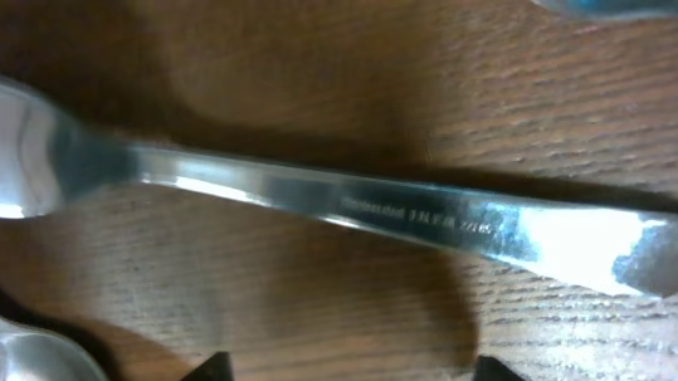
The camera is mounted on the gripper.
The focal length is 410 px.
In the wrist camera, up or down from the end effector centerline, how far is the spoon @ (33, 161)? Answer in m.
0.05 m up.
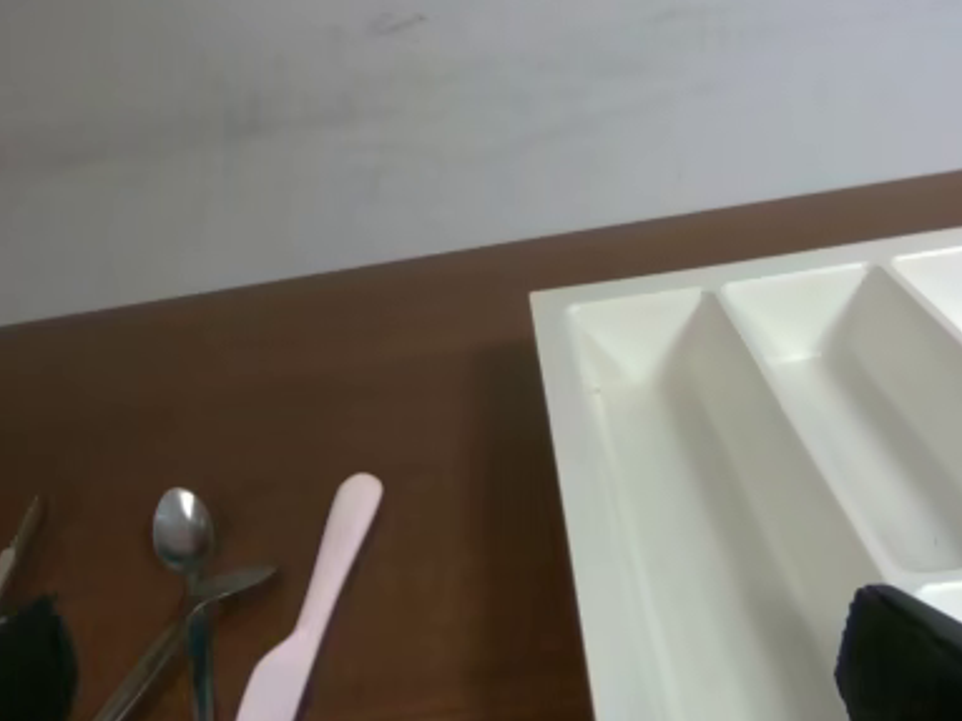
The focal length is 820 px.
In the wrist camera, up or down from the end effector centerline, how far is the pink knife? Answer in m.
0.18 m down.
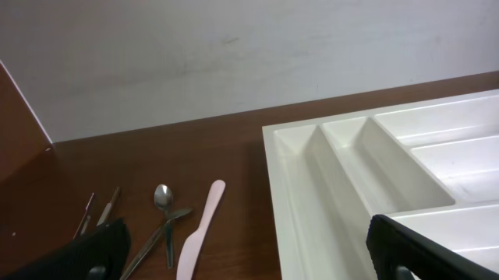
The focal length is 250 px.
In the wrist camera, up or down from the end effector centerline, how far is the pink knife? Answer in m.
0.18 m down.
